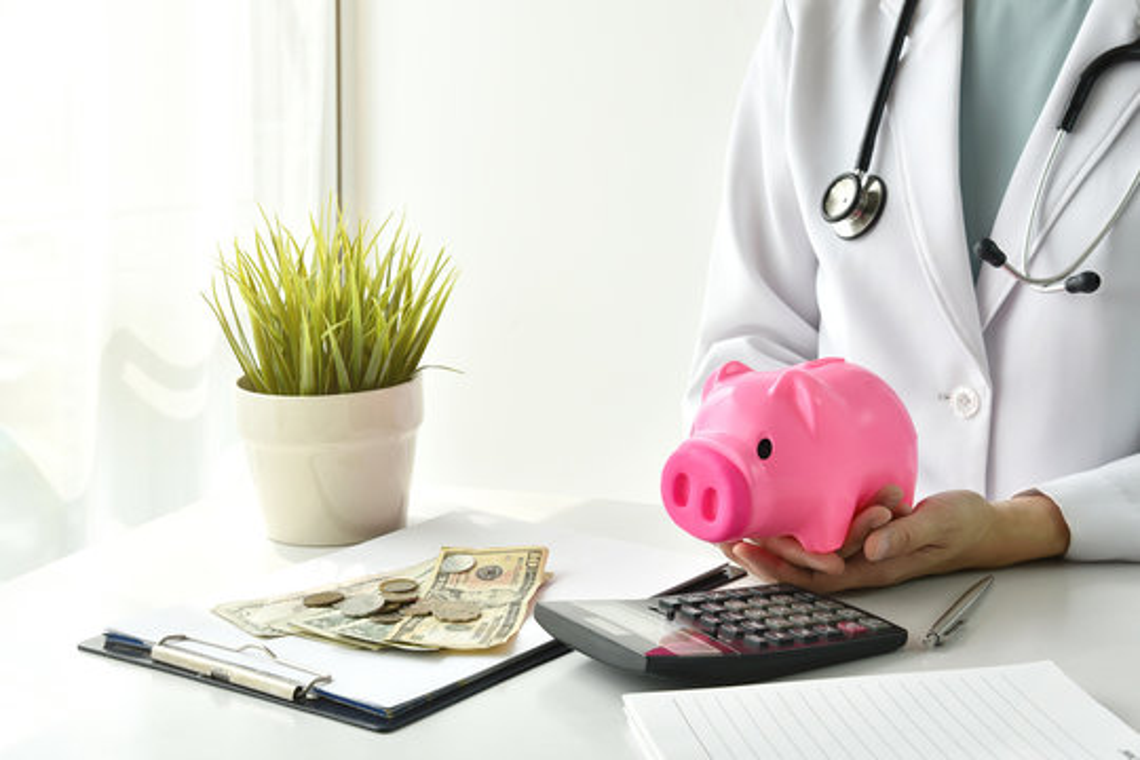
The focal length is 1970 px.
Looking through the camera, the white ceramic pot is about 1115 millimetres away.
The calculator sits 934 millimetres from the camera.
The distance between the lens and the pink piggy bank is 982 millimetres.
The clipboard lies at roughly 919 millimetres from the camera.
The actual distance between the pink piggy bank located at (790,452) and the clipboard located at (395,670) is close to 224 millimetres.
